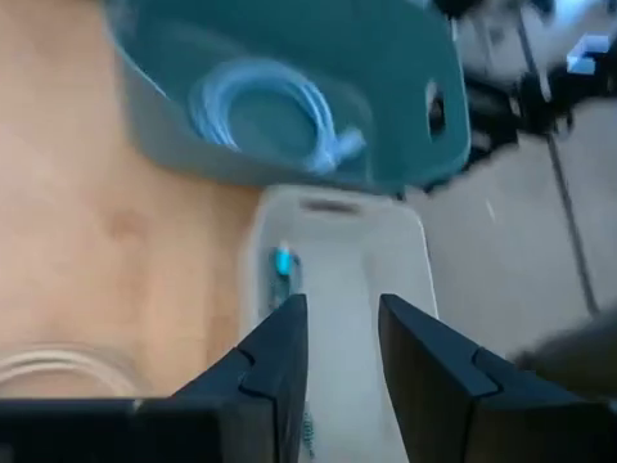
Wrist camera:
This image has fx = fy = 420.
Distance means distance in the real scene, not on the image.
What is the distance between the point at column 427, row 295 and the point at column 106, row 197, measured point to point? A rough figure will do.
Just about 260 millimeters.
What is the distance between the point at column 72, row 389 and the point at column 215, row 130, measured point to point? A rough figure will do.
Just about 231 millimeters.
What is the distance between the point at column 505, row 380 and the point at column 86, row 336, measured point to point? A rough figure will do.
Just about 287 millimeters.
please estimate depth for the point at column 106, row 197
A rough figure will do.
319 millimeters or so.
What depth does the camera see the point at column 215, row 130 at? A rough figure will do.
About 372 millimeters.
